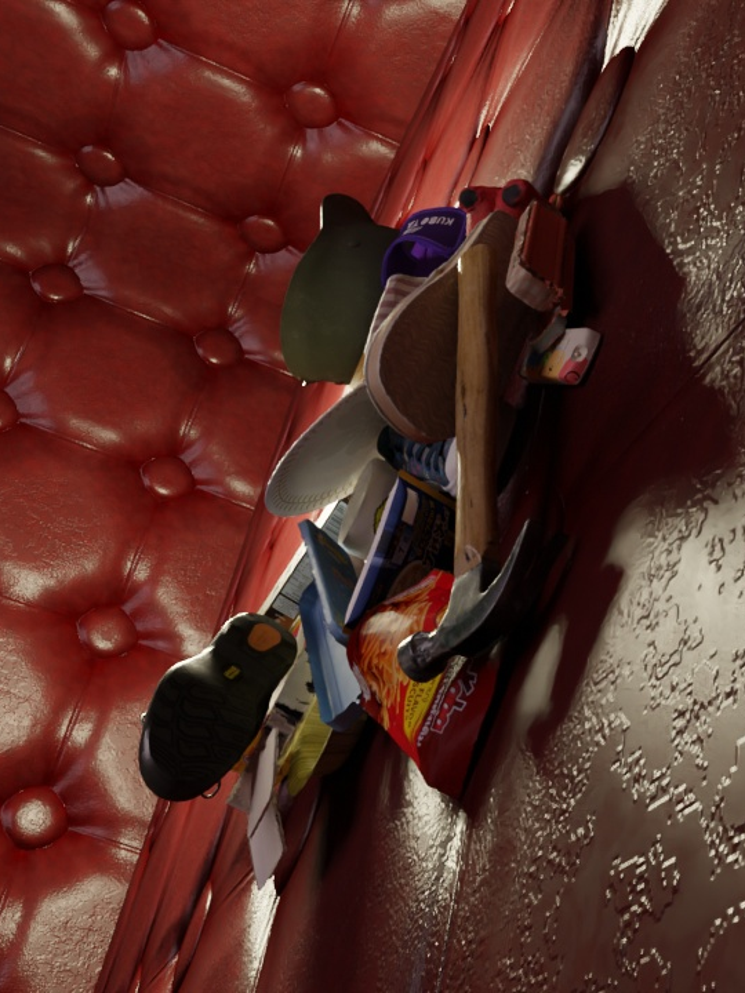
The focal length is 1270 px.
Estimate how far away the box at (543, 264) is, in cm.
94.9
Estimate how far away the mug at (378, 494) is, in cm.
117.6
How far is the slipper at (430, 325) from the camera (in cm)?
97.3
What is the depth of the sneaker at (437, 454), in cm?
104.4
